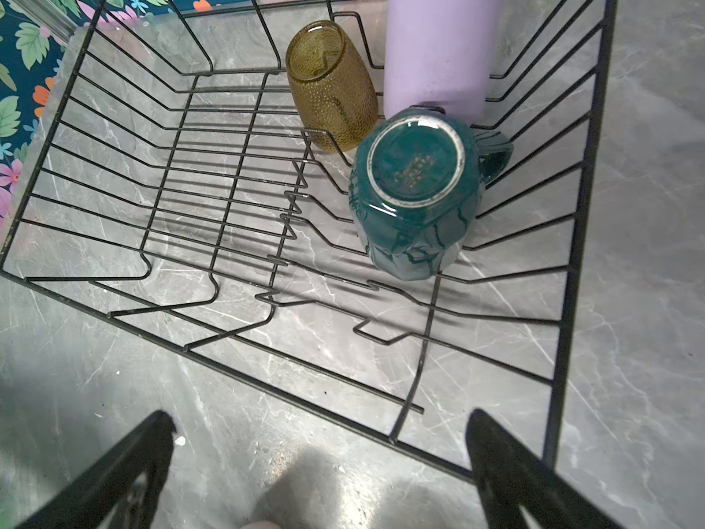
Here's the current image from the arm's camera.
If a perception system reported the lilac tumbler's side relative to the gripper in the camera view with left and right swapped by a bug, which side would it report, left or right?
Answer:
Left.
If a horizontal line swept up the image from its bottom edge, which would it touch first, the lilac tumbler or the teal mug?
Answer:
The teal mug.
